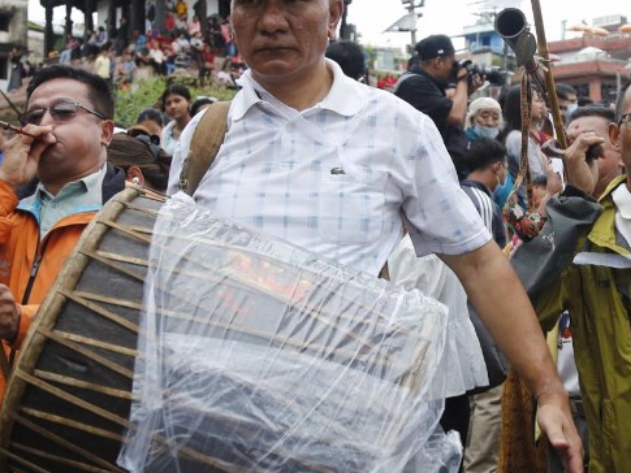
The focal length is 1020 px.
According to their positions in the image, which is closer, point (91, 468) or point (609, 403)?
point (91, 468)

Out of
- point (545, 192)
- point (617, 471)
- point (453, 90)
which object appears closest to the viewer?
point (617, 471)

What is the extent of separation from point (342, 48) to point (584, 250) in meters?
2.24

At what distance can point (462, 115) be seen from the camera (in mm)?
5842

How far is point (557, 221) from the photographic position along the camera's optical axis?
10.4ft

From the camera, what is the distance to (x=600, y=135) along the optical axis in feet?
11.5

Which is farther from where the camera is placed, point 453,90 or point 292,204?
point 453,90

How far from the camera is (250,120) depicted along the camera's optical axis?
256 centimetres

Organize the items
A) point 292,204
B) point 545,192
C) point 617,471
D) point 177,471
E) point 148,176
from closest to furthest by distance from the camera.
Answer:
1. point 177,471
2. point 292,204
3. point 617,471
4. point 545,192
5. point 148,176

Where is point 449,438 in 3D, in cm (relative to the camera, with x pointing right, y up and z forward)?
(27, -41, 210)

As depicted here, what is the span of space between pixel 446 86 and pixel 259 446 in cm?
478

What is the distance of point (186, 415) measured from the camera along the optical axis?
6.39 ft

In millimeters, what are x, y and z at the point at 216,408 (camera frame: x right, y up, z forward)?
(-170, -308, 1933)

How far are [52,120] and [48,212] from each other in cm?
28

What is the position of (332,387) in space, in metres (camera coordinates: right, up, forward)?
(0.04, -0.28, 1.95)

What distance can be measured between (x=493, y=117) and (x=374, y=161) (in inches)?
184

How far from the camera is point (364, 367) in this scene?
199 cm

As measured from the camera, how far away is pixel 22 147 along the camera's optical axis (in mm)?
3111

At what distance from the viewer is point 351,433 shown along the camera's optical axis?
6.29ft

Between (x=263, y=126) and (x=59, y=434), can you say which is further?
(x=263, y=126)

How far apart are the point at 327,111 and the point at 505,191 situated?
14.6ft

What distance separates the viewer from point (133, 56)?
22.6 m

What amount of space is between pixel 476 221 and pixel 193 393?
34.8 inches
